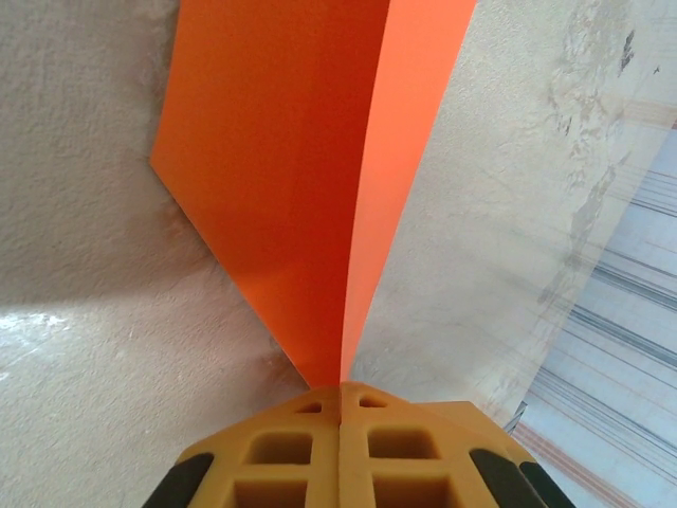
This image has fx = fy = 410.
Find the distance between point (24, 123) and point (95, 300). I need it in meters. ~0.040 m
I'd like the distance from the camera to point (138, 304). I need it in meters. ~0.100 m
Estimate the camera's range to point (195, 32). I need it in meters. ~0.076 m
How long would a straight line from point (233, 450) to point (485, 301) be (meters)? ~0.254 m
i need the depth for point (95, 300)
I need it in meters. ~0.092 m
distance from camera to point (485, 301) (meters)? ~0.288 m
